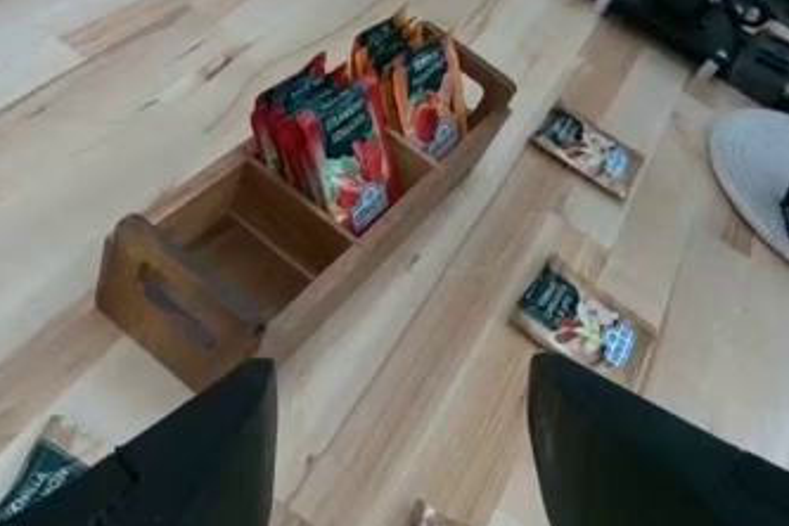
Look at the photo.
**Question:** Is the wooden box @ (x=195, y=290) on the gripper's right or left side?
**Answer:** left

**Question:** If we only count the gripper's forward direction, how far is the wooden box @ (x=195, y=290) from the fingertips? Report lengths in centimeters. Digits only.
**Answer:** 17.1

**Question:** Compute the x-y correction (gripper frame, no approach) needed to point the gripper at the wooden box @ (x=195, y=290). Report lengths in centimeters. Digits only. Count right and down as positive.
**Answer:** (-6.5, 5.3)

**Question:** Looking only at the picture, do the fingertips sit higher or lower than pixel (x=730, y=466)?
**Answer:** higher

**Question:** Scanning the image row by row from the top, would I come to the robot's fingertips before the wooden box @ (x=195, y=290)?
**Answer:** no

